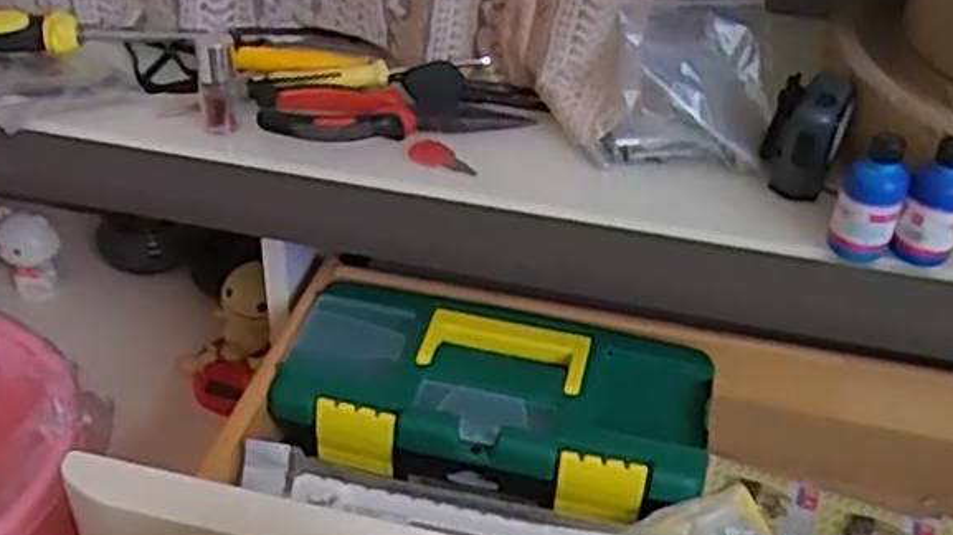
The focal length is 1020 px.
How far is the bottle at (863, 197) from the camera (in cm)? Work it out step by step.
Opposite edges: (892, 133), (849, 261)
Real span ≈ 6.5 cm
Apparent span = √((892 − 849)² + (261 − 133)²) = 135 px
Distance from the camera = focal length × real span / apparent span = 1020 × 6.5 / 135 = 49.1 cm
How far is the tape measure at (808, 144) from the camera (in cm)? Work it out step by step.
Opposite edges: (829, 70), (786, 199)
Real span ≈ 7.3 cm
Apparent span = √((829 − 786)² + (199 − 70)²) = 136 px
Distance from the camera = focal length × real span / apparent span = 1020 × 7.3 / 136 = 54.8 cm
